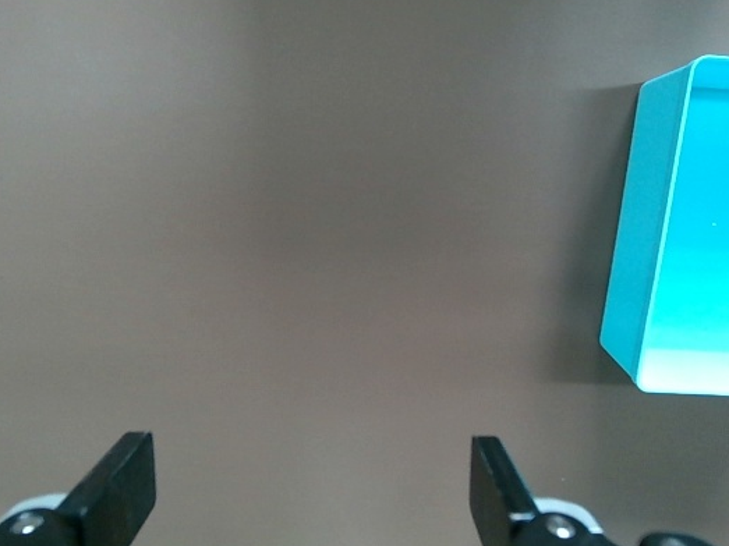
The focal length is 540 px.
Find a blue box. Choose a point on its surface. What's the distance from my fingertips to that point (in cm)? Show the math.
Where the fingertips would meet: at (317, 447), depth ≈ 16.4 cm
Blue box: at (701, 297), depth ≈ 62.5 cm
Ahead = object depth − fingertip depth = 62.5 − 16.4 = 46.1 cm
Right of the fingertips ≈ 41.8 cm
Down from the fingertips ≈ -0.6 cm
Straight-line distance = √(ahead² + right² + down²) = √(46.1² + 41.8² + (-0.6)²) = 62.2 cm
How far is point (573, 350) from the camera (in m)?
0.632
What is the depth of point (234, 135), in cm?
57.5
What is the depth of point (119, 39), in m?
0.553
